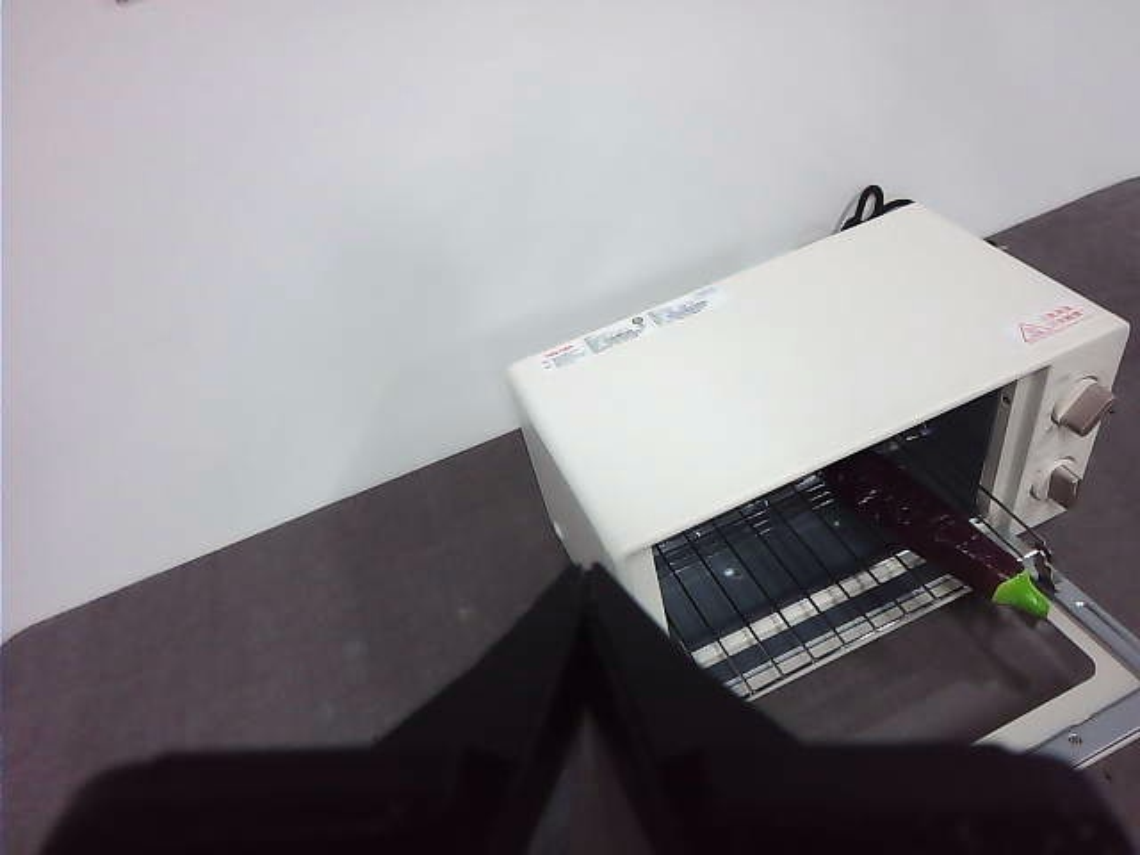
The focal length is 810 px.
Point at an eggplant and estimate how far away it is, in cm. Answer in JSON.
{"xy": [864, 480], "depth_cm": 56.8}
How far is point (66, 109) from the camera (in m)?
0.555
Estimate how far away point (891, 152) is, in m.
0.836
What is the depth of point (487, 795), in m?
0.063
